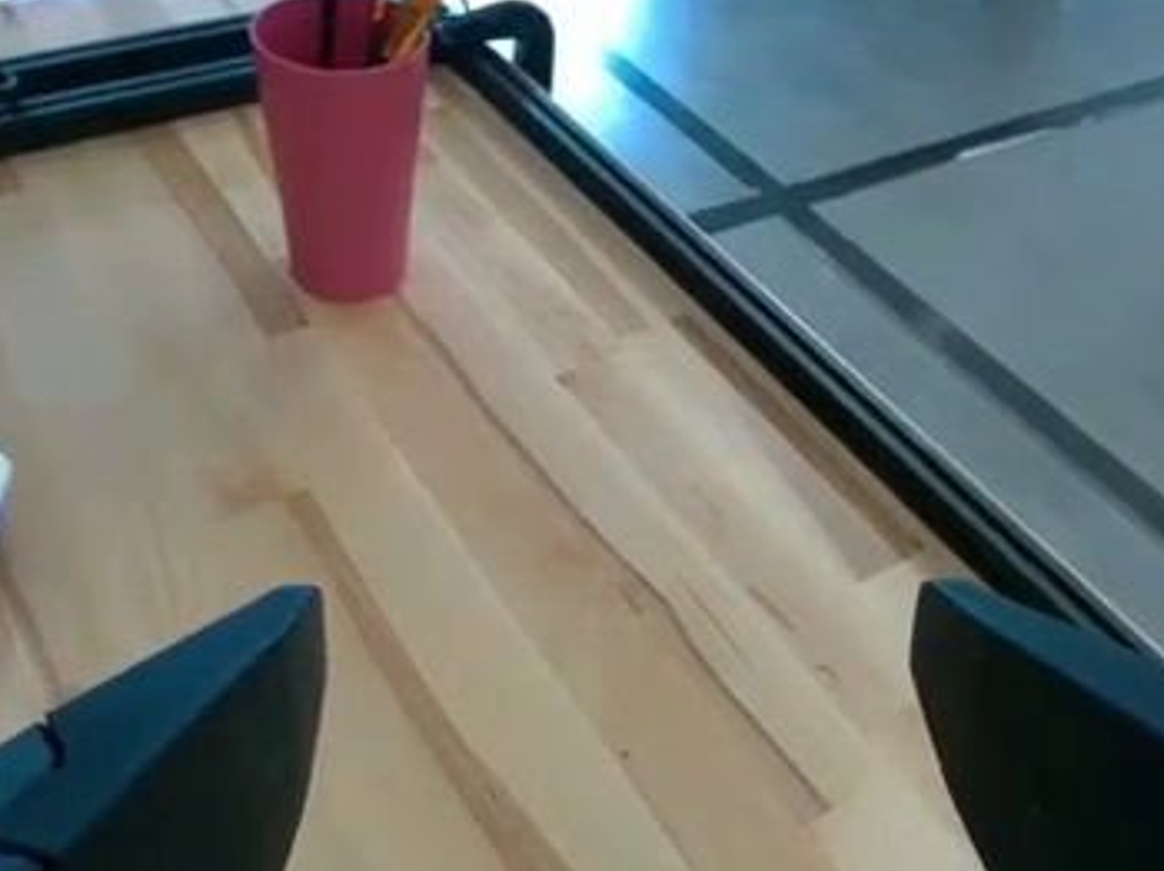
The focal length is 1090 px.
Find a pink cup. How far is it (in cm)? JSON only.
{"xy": [337, 111], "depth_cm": 45.8}
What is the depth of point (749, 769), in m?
0.390
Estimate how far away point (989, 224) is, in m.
2.150
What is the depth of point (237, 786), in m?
0.083
